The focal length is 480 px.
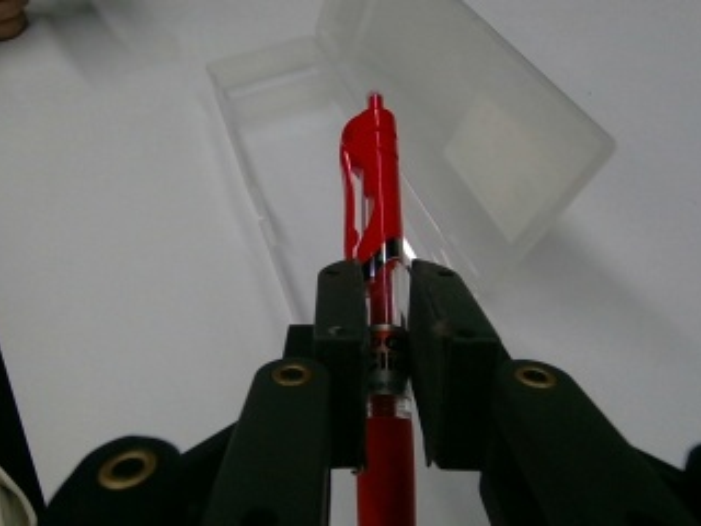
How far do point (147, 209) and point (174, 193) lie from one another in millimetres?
16

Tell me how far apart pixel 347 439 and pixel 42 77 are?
37.3cm

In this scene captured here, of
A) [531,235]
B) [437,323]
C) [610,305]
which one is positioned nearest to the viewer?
[437,323]

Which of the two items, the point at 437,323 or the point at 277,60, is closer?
the point at 437,323

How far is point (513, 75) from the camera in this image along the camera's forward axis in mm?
171

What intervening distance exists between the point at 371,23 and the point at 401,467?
246 millimetres

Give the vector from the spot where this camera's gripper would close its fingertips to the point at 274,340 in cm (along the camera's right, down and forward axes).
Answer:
(-3.8, 2.7, 9.0)

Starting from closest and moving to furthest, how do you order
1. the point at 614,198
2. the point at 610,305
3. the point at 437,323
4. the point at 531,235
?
the point at 437,323 < the point at 531,235 < the point at 610,305 < the point at 614,198

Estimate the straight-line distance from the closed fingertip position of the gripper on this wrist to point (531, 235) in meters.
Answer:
0.084

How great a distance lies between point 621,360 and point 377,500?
148 millimetres

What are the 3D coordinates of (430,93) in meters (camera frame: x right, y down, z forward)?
(0.036, -0.077, 0.216)

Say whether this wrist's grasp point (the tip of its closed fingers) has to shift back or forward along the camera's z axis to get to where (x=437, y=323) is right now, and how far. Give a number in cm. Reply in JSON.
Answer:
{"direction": "back", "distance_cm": 3.8}

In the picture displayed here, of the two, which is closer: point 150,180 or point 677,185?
point 677,185

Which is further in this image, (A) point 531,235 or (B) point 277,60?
(B) point 277,60

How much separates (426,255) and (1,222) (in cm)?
22.8

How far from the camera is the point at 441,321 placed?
0.074m

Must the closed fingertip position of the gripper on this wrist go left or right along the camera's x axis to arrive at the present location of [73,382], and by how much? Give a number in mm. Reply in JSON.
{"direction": "left", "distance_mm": 123}

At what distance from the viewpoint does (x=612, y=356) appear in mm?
190

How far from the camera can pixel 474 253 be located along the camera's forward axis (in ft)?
0.688

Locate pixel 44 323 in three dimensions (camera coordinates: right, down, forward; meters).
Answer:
(-0.141, 0.028, 0.214)

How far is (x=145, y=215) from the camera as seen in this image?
249 millimetres

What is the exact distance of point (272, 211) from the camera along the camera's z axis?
24.4cm

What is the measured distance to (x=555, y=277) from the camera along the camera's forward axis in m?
0.212

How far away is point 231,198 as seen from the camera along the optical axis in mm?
252

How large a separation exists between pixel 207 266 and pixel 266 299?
1.43 inches

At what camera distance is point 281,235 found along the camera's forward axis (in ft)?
0.771

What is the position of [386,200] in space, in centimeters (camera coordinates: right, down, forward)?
(0.8, -1.3, 10.1)
